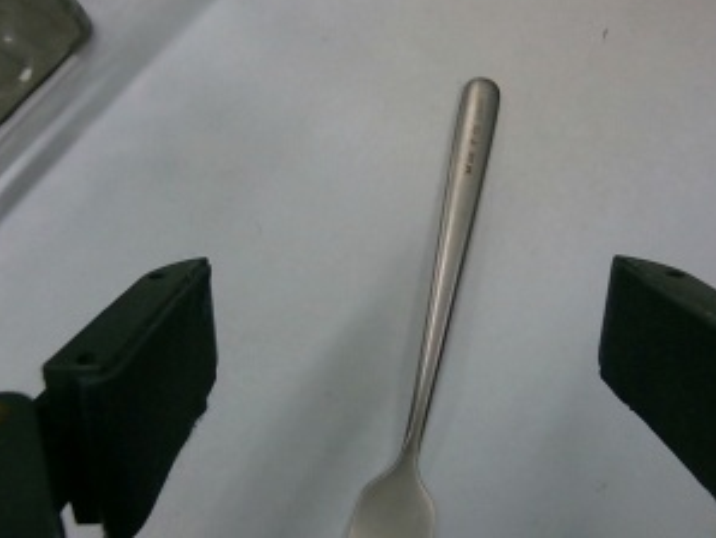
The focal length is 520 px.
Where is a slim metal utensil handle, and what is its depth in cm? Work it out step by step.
Pixel: (479, 102)
Opposite edges: (416, 451), (483, 80)
Span in the image = sqrt((483 - 416)^2 + (451 - 80)^2) = 377 px
Actual span: about 12.5 cm
Distance from the camera = focal length * actual span / span in the image = 520 * 12.5 / 377 = 17.2 cm
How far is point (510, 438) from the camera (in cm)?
15.4
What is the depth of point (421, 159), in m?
0.18
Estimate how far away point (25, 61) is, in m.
0.17
